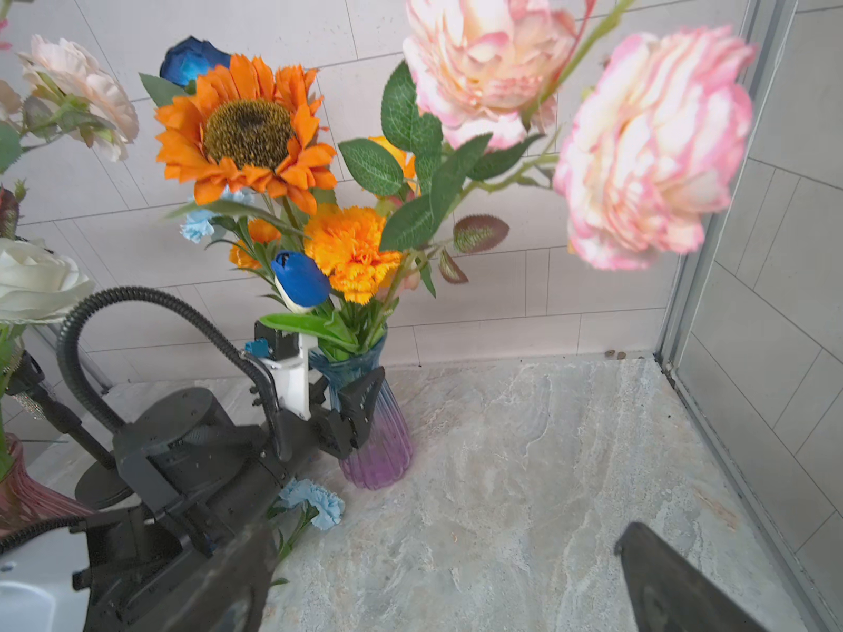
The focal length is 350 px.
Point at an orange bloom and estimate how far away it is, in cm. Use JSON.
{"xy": [237, 137], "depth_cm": 19.8}
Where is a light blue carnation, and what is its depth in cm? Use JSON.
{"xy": [301, 490], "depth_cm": 46.3}
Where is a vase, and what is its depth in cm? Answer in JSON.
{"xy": [374, 466], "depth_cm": 47.4}
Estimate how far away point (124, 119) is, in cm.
29.4
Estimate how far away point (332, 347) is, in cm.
33.5
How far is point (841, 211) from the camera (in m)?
0.336
